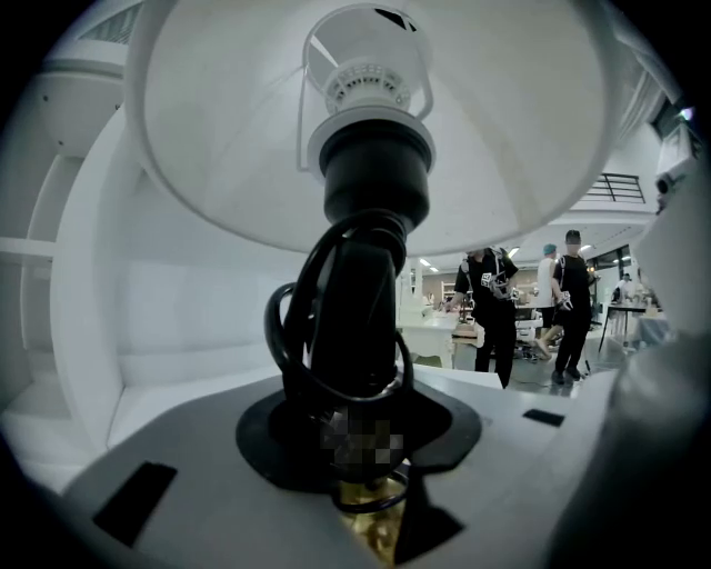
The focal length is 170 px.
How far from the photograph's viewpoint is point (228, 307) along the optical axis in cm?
38.0

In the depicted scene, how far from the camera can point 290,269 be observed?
55.1 centimetres

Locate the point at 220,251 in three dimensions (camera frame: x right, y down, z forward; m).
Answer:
(-0.352, -0.086, 0.367)

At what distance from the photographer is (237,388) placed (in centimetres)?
30.0

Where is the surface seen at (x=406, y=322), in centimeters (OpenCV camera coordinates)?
(43.0, 32.4, 136.0)

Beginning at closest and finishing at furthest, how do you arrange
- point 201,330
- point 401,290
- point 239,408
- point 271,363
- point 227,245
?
point 239,408 < point 201,330 < point 227,245 < point 271,363 < point 401,290

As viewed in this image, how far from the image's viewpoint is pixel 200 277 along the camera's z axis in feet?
1.069

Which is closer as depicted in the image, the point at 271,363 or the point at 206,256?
the point at 206,256

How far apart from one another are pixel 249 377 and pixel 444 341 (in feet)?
4.007

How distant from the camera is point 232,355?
36.6 cm

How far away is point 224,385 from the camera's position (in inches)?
11.79

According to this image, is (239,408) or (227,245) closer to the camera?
(239,408)

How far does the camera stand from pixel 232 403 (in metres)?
0.246

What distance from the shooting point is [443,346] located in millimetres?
1121

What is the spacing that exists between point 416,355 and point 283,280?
3.924 ft

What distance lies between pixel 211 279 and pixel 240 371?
0.256 metres

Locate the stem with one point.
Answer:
[358, 323]

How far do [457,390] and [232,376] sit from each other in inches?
22.02
